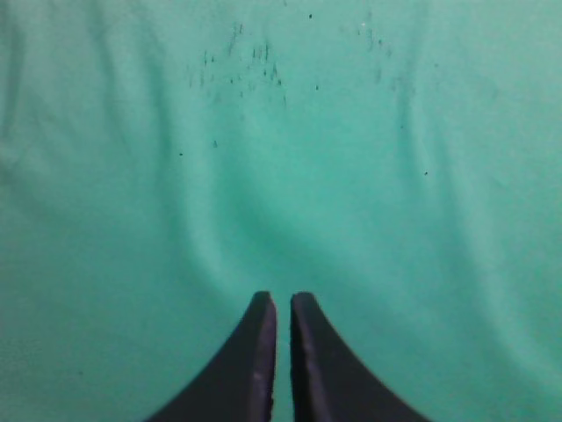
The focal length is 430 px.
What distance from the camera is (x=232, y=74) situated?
0.256 meters

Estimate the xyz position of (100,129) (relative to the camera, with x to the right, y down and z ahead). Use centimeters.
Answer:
(-10.7, -3.9, 25.5)

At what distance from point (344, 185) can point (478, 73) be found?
10.1cm

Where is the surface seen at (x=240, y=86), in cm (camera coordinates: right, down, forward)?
(-2.5, -6.4, 25.5)

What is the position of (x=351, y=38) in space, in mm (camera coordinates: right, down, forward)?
(41, -93, 256)

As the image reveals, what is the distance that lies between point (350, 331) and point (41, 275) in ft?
0.573

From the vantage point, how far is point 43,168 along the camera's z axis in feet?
0.830

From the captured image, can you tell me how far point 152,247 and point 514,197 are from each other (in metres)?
0.203

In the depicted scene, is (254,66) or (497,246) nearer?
(497,246)

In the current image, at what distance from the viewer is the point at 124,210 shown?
9.73 inches

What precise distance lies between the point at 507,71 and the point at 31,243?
28.9 cm

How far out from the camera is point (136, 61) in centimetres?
25.9

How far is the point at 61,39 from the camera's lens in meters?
0.264

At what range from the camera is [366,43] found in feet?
0.838

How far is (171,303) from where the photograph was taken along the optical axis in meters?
0.239

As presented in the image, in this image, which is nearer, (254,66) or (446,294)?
(446,294)

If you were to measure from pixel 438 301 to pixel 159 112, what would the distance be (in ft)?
0.622

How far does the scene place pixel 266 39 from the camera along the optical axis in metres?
0.258

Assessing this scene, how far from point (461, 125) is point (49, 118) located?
0.240 metres

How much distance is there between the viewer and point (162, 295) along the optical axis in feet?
0.786

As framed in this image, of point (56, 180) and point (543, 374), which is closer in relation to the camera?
point (543, 374)
